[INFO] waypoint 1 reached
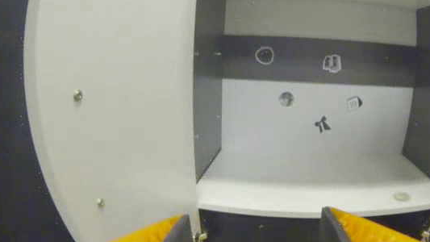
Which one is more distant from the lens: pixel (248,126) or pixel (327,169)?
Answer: pixel (248,126)
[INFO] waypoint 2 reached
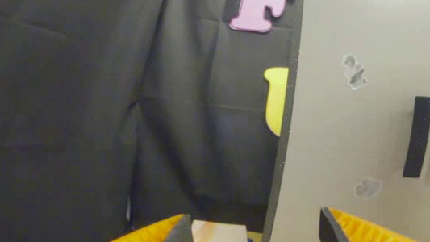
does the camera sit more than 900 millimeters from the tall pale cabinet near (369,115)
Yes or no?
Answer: no
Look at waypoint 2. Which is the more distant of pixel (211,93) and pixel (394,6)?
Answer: pixel (211,93)
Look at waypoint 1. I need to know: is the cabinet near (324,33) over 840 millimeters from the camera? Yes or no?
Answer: no
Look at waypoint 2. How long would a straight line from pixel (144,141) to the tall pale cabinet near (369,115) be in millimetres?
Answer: about 884 millimeters
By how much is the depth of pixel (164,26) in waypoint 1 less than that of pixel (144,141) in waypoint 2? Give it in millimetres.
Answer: 796 millimeters
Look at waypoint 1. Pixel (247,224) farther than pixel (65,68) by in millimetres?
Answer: about 480 millimeters
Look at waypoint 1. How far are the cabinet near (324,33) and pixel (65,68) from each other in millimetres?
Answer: about 566 millimeters
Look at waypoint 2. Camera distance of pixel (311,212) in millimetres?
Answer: about 480 millimeters
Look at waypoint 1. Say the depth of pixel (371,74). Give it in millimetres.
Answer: about 541 millimeters
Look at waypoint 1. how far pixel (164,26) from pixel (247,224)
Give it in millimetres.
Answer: about 578 millimeters
